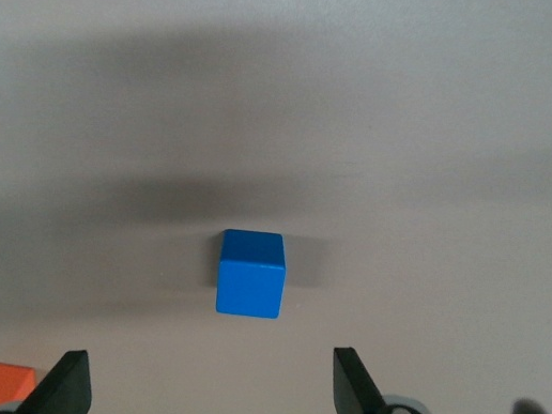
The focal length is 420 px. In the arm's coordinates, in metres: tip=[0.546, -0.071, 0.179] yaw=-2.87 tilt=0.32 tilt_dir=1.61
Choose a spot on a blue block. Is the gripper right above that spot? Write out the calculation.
Blue block: pixel (251, 274)
Going straight down, the gripper lands at: (239, 182)
Offset right in the picture ≈ 0.011 m
Offset up in the picture ≈ -0.055 m
Picture right, in the arm's axes = (cos(yaw), sin(yaw)) = (cos(-2.87), sin(-2.87)) = (-0.963, -0.268)
Picture up, in the arm's axes = (-sin(yaw), cos(yaw)) = (0.268, -0.963)
Move = offset right * picture right + offset up * picture up = 0.011 * (-0.963, -0.268) + (-0.055) * (0.268, -0.963) = (-0.025, 0.050) m
Target = tip + move = (0.546, -0.071) + (-0.025, 0.050) = (0.521, -0.021) m
Distance to move = sqrt((-0.025)^2 + 0.050^2) = 0.056 m
Lined up (within 0.02 m)? 0.056 >= 0.02, so no
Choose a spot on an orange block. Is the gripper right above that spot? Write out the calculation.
Orange block: pixel (2, 383)
Going straight down, the gripper lands at: (239, 182)
Offset right in the picture ≈ -0.238 m
Offset up in the picture ≈ -0.208 m
Picture right, in the arm's axes = (cos(yaw), sin(yaw)) = (cos(-2.87), sin(-2.87)) = (-0.963, -0.268)
Picture up, in the arm's axes = (-sin(yaw), cos(yaw)) = (0.268, -0.963)
Move = offset right * picture right + offset up * picture up = -0.238 * (-0.963, -0.268) + (-0.208) * (0.268, -0.963) = (0.173, 0.264) m
Target = tip + move = (0.546, -0.071) + (0.173, 0.264) = (0.719, 0.193) m
Distance to move = sqrt(0.173^2 + 0.264^2) = 0.316 m
Lined up (within 0.02 m)? 0.316 >= 0.02, so no
